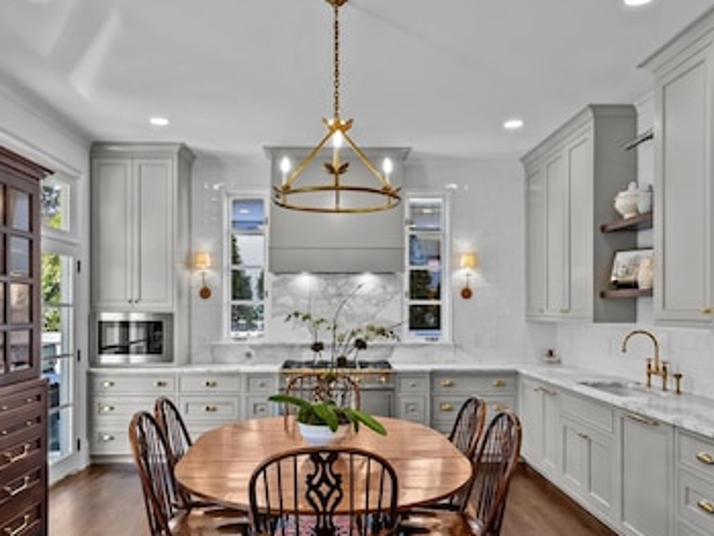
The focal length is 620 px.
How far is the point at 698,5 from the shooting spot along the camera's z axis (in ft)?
10.1

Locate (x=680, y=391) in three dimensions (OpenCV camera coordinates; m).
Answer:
(2.04, 0.79, 3.90)

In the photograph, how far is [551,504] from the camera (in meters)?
4.37

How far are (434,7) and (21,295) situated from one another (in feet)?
8.49

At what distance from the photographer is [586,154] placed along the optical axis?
4.73m

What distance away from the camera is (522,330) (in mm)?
6056

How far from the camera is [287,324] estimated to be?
234 inches

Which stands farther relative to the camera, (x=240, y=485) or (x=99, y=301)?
(x=99, y=301)

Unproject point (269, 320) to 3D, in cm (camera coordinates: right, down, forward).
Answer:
(-85, 51, 595)

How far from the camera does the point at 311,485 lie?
6.84 ft

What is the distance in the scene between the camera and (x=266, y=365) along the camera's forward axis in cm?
574

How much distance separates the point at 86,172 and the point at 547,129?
391 centimetres

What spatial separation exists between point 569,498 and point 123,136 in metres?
4.58

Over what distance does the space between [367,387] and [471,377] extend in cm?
93

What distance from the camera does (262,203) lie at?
6053 millimetres

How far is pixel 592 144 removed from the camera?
4.61 m

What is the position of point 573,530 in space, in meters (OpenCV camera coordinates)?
(1.37, 1.67, 3.83)

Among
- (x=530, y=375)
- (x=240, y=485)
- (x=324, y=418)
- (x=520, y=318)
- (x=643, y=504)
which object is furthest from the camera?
(x=520, y=318)

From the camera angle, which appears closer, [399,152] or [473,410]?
[473,410]

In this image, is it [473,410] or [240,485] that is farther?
[473,410]

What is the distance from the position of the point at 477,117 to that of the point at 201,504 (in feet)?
11.1

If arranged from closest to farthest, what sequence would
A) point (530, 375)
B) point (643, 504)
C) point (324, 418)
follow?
point (324, 418) → point (643, 504) → point (530, 375)

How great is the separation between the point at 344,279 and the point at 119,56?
2962 millimetres
